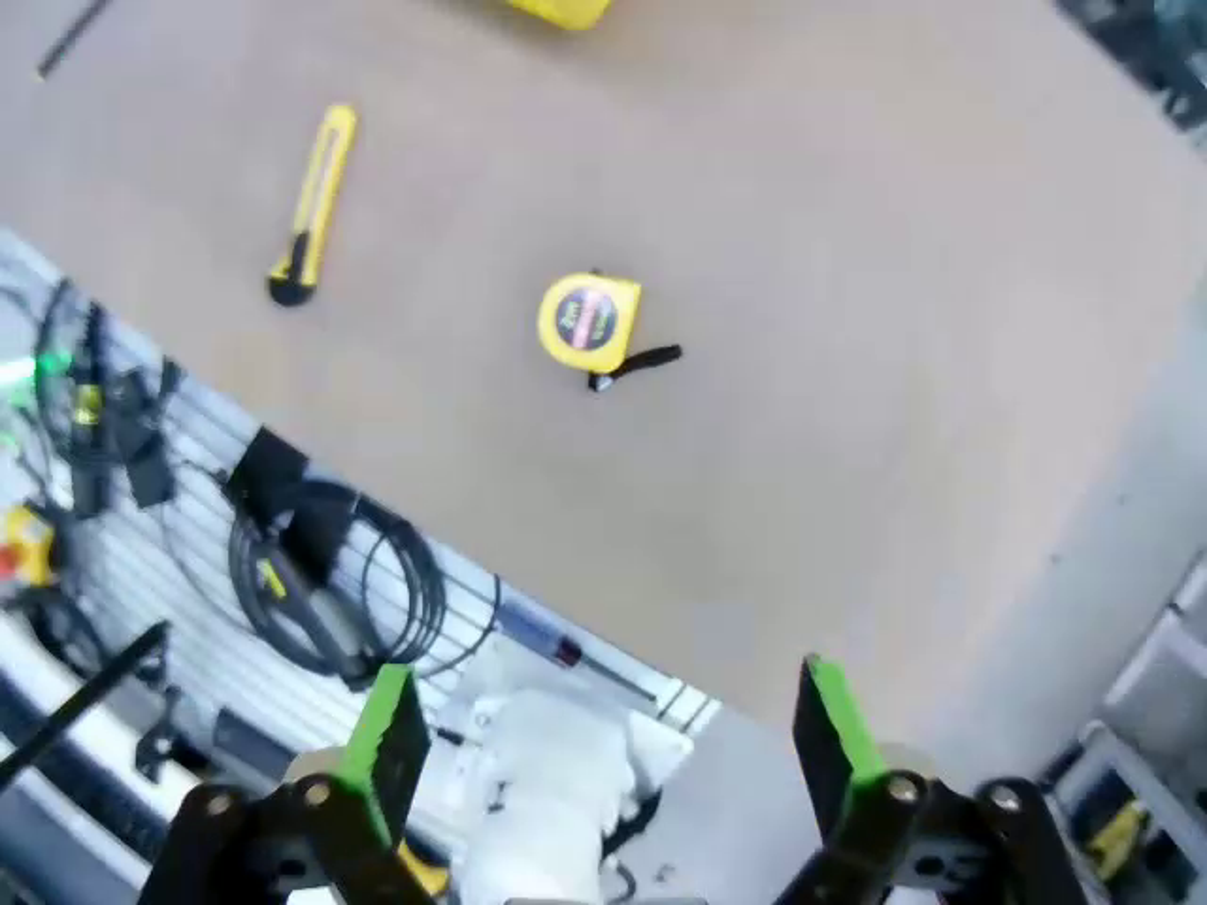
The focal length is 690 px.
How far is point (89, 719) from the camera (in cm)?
67.8
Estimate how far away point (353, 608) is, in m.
0.655
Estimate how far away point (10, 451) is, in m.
0.578
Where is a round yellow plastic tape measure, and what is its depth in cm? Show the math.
Location: (589, 310)
Opposite edges: (540, 309), (631, 332)
Span in pixels = √((631 - 540)² + (332 - 309)²) = 94 px
Actual span ≈ 5.9 cm
Distance from the camera = focal length · actual span / span in pixels = 690 · 5.9 / 94 = 43.3 cm
